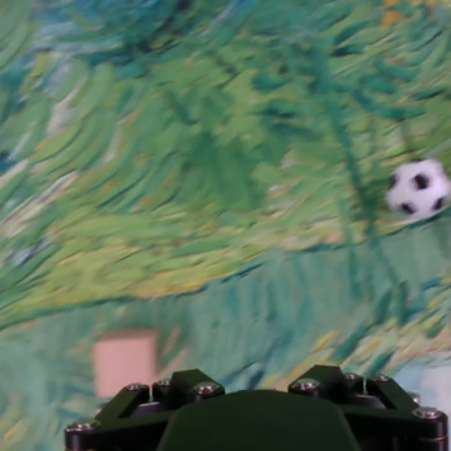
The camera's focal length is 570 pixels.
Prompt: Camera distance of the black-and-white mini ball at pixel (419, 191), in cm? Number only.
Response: 32.6

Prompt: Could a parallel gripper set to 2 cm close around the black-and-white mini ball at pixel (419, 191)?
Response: No.

